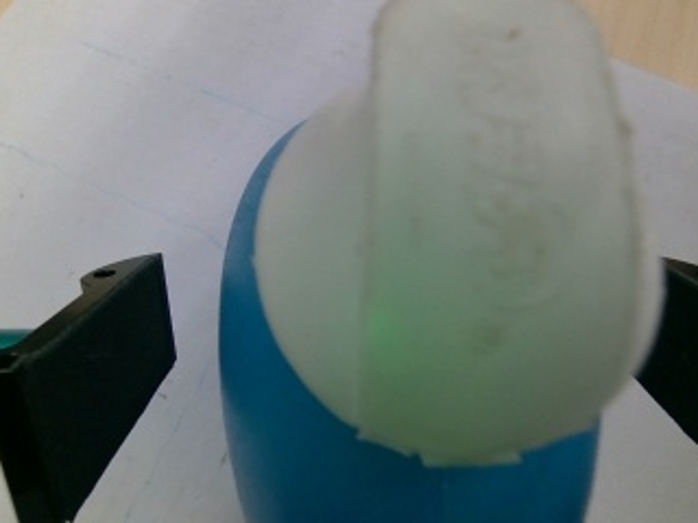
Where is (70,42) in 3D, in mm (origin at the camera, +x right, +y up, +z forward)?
(-156, 123, 263)

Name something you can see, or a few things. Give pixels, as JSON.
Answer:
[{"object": "cap", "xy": [459, 251]}]

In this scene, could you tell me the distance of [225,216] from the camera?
235mm

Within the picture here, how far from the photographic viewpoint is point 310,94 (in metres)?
0.259

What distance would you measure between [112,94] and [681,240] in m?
0.310

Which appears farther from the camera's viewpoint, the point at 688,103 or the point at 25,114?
the point at 688,103

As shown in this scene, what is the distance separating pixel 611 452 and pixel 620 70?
0.212 metres

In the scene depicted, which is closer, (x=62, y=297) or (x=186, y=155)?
(x=62, y=297)

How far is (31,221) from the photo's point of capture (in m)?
0.231

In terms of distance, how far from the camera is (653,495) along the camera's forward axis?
0.205 metres

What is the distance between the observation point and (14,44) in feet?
0.854

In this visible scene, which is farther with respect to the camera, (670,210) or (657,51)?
(657,51)

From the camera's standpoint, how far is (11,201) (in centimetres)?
23.4

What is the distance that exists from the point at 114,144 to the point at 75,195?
33 millimetres

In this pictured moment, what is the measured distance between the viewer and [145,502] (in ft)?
0.645

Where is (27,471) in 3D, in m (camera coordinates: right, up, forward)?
(-0.043, -0.028, 0.064)

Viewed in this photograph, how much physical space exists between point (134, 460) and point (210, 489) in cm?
3.5

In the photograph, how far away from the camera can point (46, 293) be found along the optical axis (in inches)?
8.70
